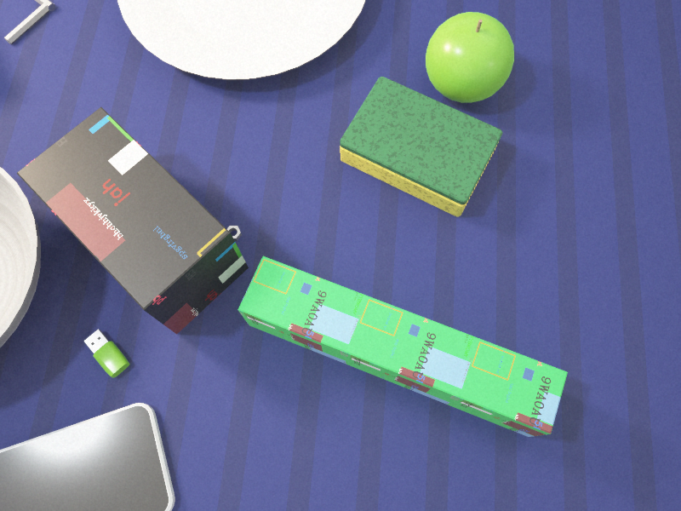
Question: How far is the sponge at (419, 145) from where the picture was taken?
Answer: 414 mm.

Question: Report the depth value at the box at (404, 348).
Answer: 350 mm.

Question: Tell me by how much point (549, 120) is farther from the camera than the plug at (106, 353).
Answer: 62 mm.

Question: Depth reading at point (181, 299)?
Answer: 365 mm.

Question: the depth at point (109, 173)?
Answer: 363 mm.

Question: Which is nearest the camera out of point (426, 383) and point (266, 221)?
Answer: Point (426, 383).

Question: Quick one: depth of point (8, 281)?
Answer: 409 mm.

